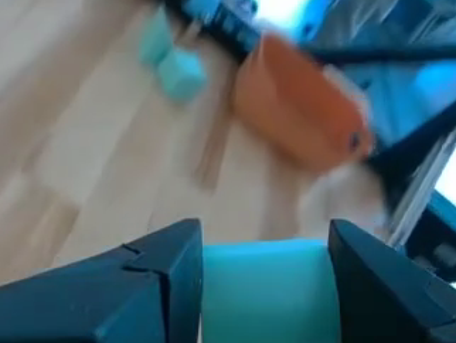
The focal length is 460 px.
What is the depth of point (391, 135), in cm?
59.8
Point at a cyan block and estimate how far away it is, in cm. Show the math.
Position in the image: (181, 72)
Edge pixels: (164, 57), (199, 92)
Span in pixels = √((199 − 164)² + (92 − 57)²) = 49 px
Physical span ≈ 4.3 cm
Distance = focal length × physical span ÷ span in pixels = 460 × 4.3 ÷ 49 = 40.4 cm
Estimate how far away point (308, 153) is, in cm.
47.1
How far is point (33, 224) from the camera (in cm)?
25.5
